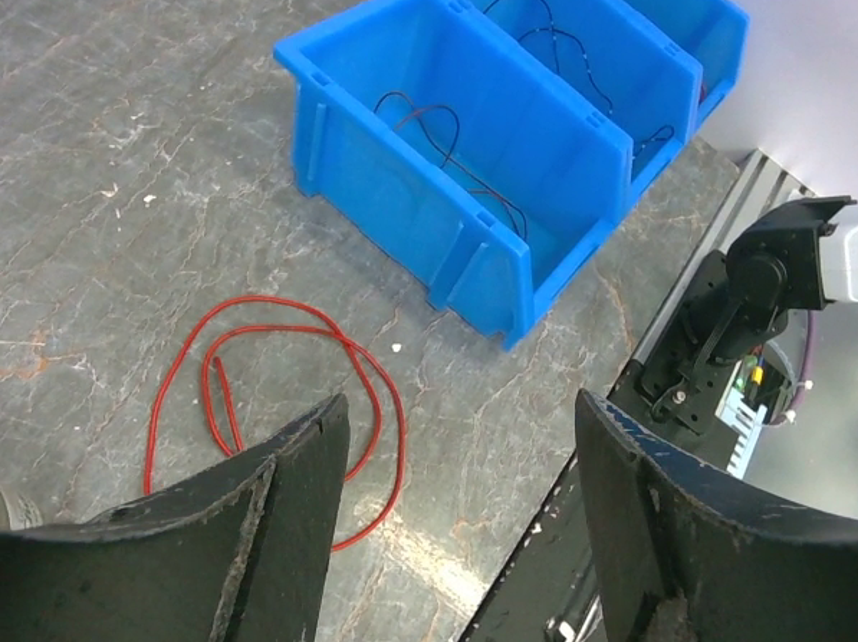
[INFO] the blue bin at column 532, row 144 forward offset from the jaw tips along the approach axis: 32.7cm.
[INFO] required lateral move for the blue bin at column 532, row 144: Right.
